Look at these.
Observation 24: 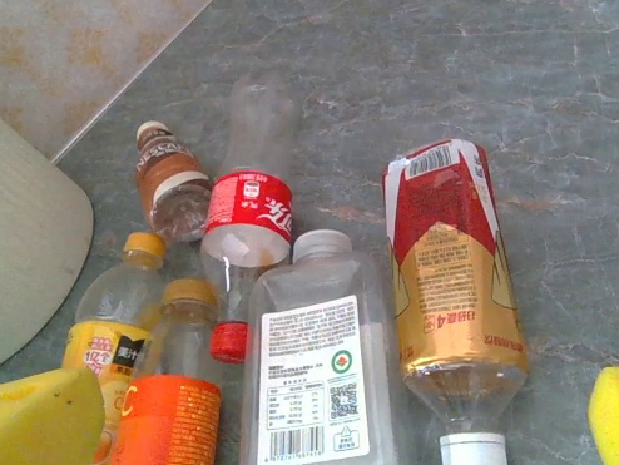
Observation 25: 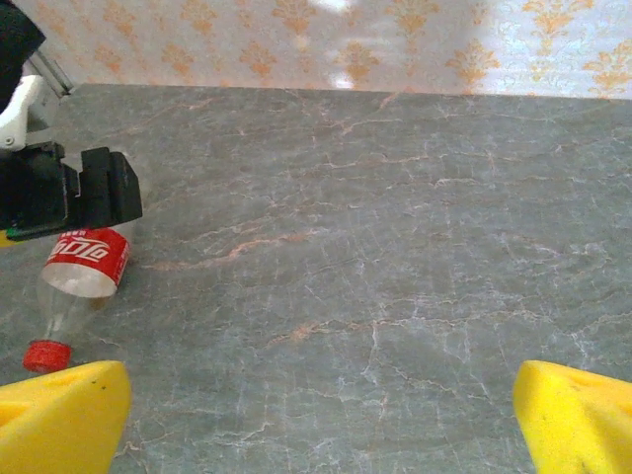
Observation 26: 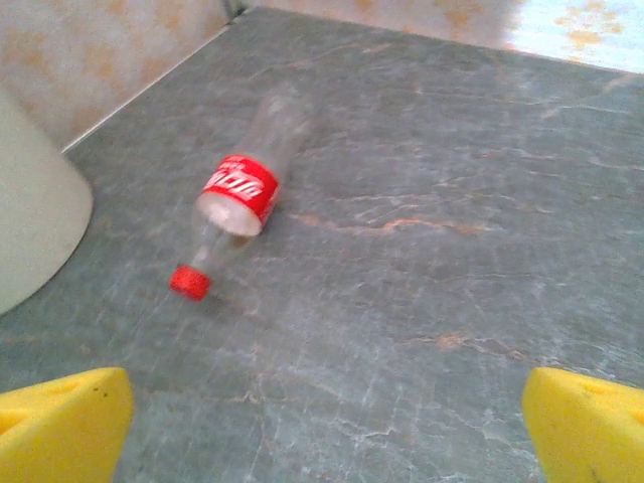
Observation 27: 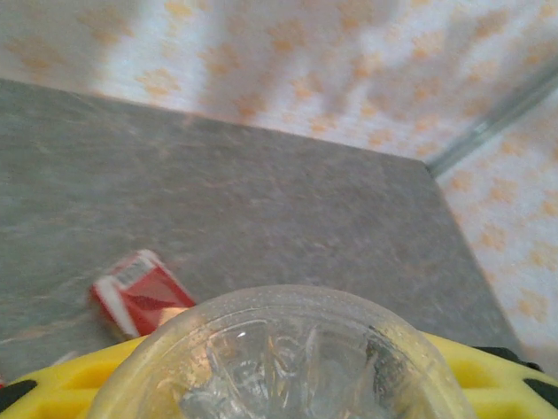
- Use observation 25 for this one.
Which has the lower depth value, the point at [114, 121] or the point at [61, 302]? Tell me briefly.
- The point at [61, 302].
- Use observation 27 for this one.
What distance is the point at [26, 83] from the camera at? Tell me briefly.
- Maybe 42.6 centimeters.
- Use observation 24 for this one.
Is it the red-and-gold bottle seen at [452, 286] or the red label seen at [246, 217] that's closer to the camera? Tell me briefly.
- It's the red-and-gold bottle.
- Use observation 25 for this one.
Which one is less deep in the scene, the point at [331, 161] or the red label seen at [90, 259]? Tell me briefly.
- Looks like the red label seen at [90, 259].
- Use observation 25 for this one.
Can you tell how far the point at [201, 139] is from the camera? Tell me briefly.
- That's 50.8 centimeters.
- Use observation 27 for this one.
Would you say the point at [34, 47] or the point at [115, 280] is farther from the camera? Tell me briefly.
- The point at [34, 47], it's more distant.
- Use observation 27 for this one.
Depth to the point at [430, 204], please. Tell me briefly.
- 72.6 centimeters from the camera.
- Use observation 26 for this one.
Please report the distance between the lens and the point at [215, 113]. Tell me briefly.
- About 50.8 centimeters from the camera.
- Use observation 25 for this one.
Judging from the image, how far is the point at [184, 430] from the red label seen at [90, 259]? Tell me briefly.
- It comes to 17.1 centimeters.
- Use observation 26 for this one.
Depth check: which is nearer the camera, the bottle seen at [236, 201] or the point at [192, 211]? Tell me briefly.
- The bottle seen at [236, 201], by the look of it.
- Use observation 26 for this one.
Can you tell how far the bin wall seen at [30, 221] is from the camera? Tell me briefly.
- Approximately 36.7 centimeters.
